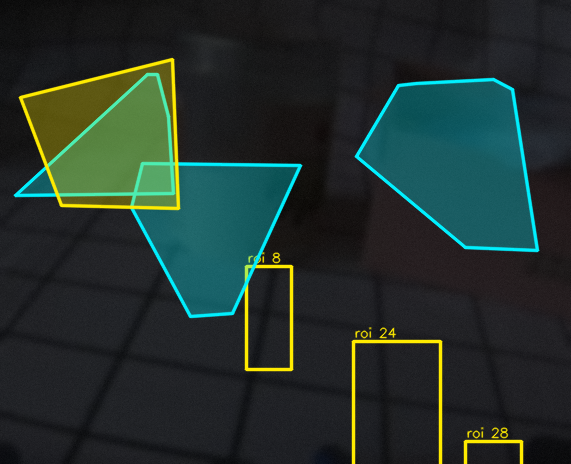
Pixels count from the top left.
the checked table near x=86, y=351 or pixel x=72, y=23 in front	the checked table near x=86, y=351
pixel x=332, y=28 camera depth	41.7 centimeters
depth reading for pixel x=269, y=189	22.8 centimeters
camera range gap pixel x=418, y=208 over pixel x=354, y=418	5.6 centimeters
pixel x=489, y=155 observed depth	22.2 centimeters
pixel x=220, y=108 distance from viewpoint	21.4 centimeters
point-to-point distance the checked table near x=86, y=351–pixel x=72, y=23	30.3 centimeters
